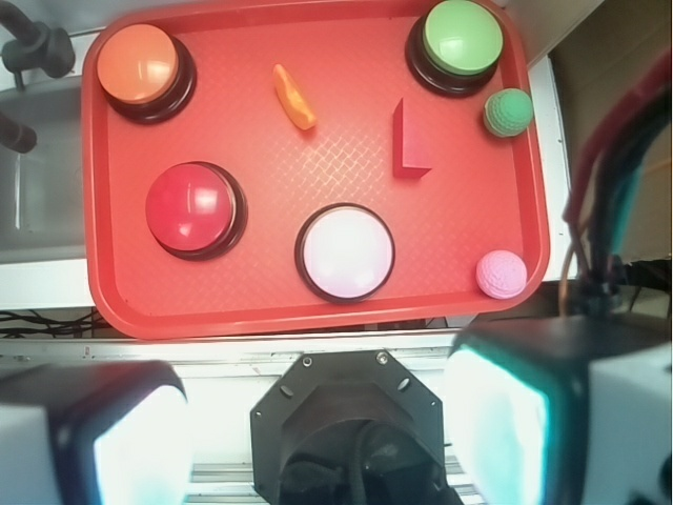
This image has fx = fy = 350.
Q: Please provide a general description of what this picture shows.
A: The picture shows a gripper's view from above of a red tray on which various colourful items are spread out, with a grey sink-like basin to the left.
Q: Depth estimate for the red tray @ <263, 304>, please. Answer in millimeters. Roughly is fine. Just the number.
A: 302
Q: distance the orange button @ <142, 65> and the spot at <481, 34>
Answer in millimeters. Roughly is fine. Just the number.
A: 286
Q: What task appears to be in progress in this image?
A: Unclear; no specific action is evident.
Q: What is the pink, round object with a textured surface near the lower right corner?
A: A ball.
